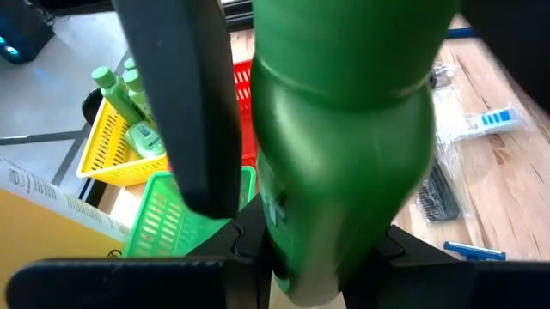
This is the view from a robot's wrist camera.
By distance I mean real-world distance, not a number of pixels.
I'm wondering how far the spot at 90,161 is from the spot at 510,240. Tell me briefly.
Answer: Looks like 43.0 centimeters.
I'm wondering how far the spot at 296,293 is from the spot at 483,269. Tell me briefly.
Answer: Looks like 5.9 centimeters.
I'm wondering how far the spot at 22,57 is from the spot at 411,221. Tell me briefly.
Answer: Looks like 366.0 centimeters.
Where along the depth axis is the spot at 90,161, counting from the camera? Answer in a sentence.
Answer: I'd say 32.5 centimeters.
Which is farther from the spot the photo was taken from, the spot at 400,216 or the spot at 483,269? Answer in a sentence.
Answer: The spot at 400,216 is deeper.
What's the distance from my viewpoint to the spot at 22,57? Answer in a sentence.
Answer: It's 265.4 centimeters away.
